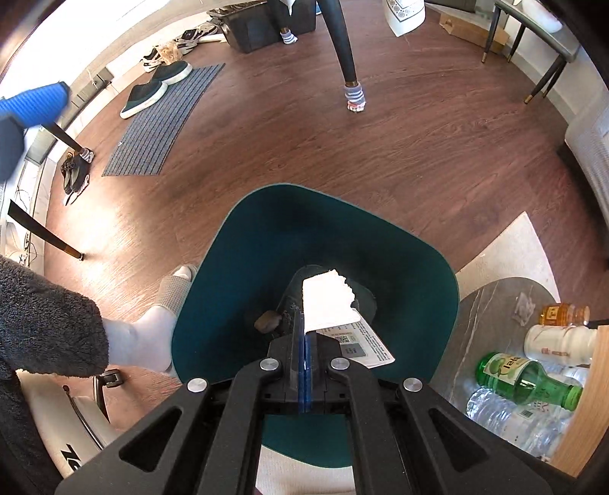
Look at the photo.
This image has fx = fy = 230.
Judge whether the spot at pixel [438, 240] lies more than 60 cm away from the camera. Return a boolean. Answer: False
closer to camera: the spot at pixel [204, 351] or the spot at pixel [345, 164]? Answer: The spot at pixel [204, 351]
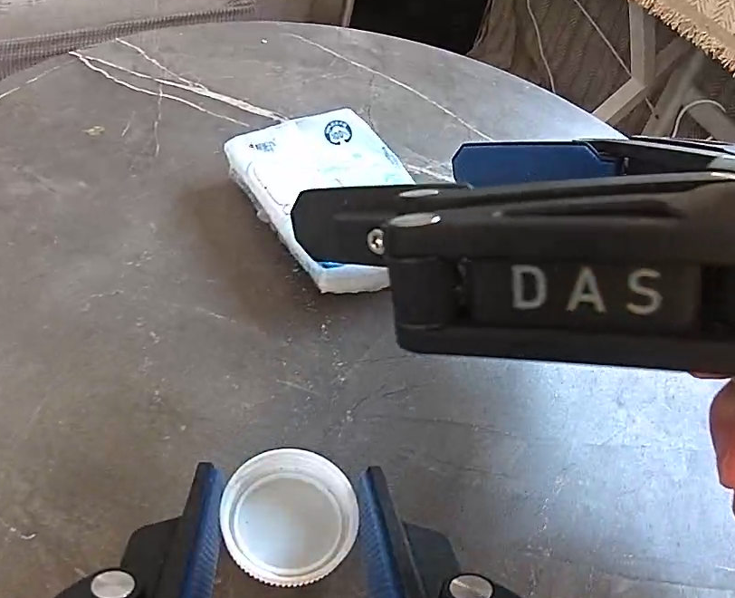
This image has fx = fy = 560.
Judge whether the spot at pixel [399, 428] lies more than 8.7 cm away from the camera. Return a boolean. Answer: True
closer to camera: the spot at pixel [336, 404] or the spot at pixel [24, 57]? Answer: The spot at pixel [336, 404]
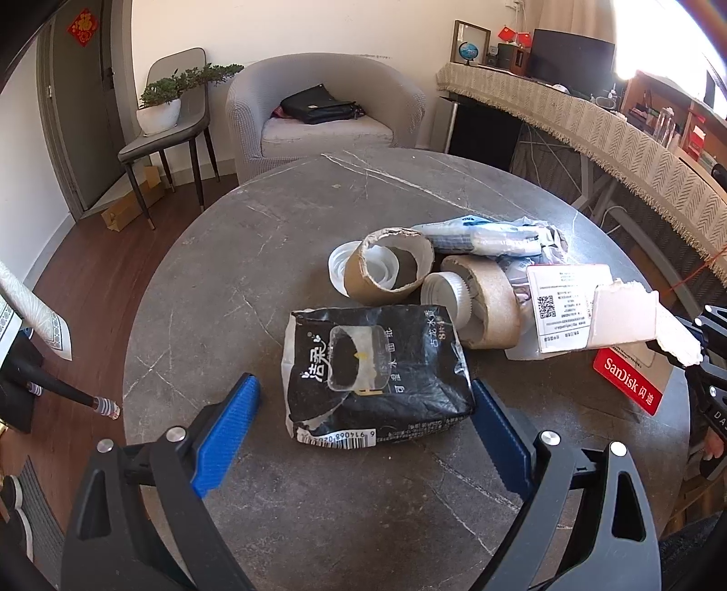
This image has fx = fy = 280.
Judge whether the spot at pixel [176, 229] lies more than 50 cm away from the camera. Return a boolean. Answer: True
closer to camera: the spot at pixel [346, 254] or the spot at pixel [284, 118]? Answer: The spot at pixel [346, 254]
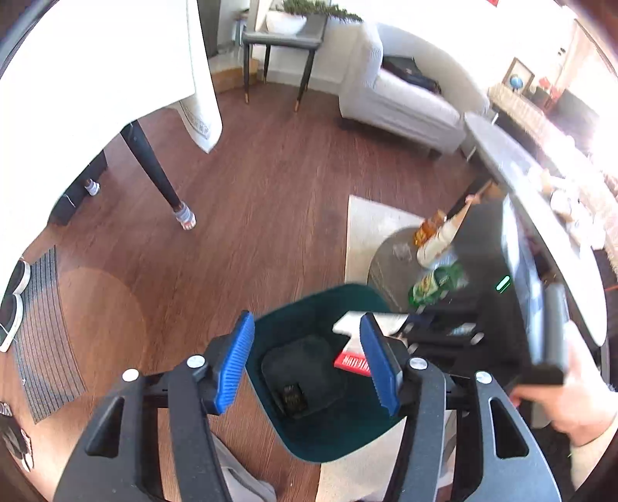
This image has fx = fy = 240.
Judge whether the spot at pixel [499, 215] lies more than 17 cm away from the camera. Return a boolean. Answer: False
closer to camera: the spot at pixel [307, 91] or the spot at pixel [223, 77]? Answer: The spot at pixel [223, 77]
